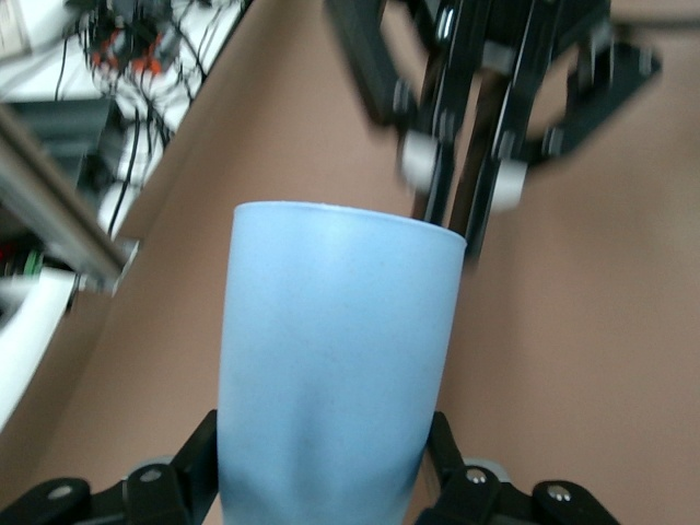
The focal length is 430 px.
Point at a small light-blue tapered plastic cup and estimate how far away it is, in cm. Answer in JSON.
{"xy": [341, 294], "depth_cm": 10.4}
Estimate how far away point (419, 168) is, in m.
0.166
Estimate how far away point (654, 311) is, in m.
0.513
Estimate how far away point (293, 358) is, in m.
0.107
